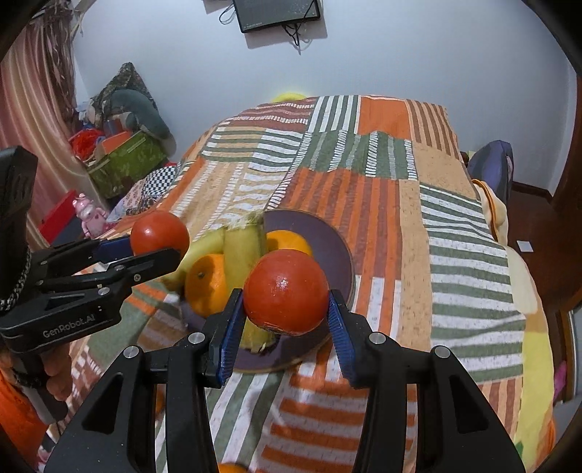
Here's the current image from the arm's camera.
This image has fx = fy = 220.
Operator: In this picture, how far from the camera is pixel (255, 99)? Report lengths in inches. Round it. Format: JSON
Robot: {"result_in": 43}
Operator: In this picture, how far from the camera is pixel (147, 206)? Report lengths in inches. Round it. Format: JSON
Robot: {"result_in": 30}
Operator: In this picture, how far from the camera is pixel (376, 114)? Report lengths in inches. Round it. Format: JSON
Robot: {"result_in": 16}
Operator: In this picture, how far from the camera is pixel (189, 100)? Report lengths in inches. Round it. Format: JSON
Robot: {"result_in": 45}
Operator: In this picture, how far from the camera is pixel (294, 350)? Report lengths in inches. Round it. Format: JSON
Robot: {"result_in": 7}
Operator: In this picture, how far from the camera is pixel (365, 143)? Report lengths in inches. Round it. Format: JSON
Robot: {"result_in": 14}
